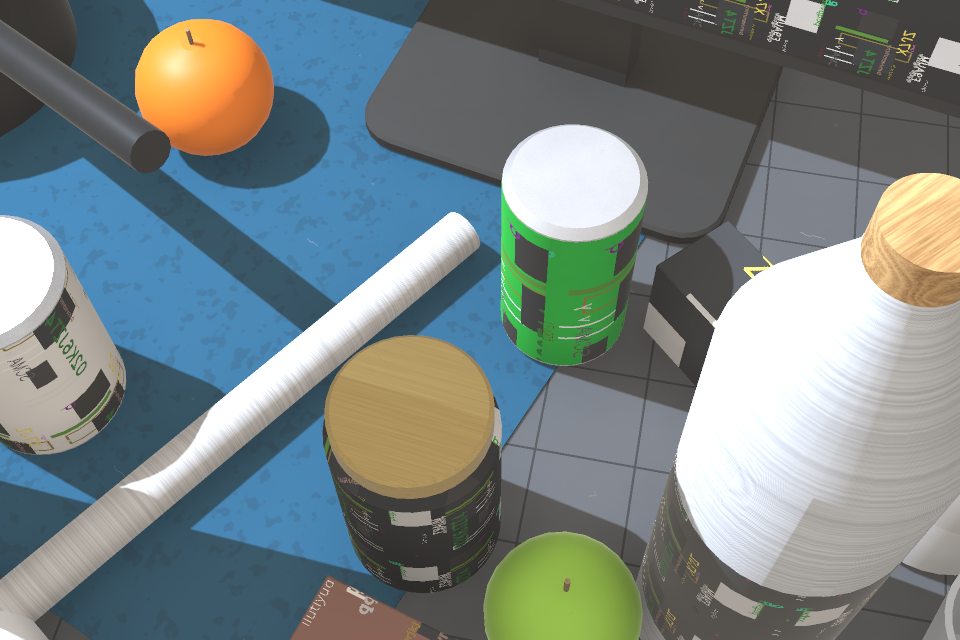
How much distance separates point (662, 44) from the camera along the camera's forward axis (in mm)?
727

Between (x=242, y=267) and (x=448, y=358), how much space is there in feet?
0.709

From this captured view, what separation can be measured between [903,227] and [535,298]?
0.291m

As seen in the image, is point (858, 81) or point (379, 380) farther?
point (858, 81)

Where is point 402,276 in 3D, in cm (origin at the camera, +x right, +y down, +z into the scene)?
(-4.1, -2.3, 62.5)

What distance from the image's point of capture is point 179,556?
57.4 centimetres

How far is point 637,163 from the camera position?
0.539m

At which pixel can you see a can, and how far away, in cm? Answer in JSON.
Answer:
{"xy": [569, 241], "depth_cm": 52.3}

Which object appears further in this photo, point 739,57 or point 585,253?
point 739,57

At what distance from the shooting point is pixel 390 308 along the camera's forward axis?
62.1 centimetres

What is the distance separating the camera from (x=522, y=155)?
54.2 cm

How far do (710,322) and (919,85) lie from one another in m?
0.170

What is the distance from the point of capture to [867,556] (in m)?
0.371

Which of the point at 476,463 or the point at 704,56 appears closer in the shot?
the point at 476,463

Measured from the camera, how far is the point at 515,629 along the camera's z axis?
1.639ft

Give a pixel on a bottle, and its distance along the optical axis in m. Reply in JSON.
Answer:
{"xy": [816, 433], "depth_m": 0.330}

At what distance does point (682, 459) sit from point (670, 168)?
0.299 m

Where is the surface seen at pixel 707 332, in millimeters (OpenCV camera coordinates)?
(110, 6, 575)

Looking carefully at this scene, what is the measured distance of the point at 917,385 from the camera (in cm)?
31.5
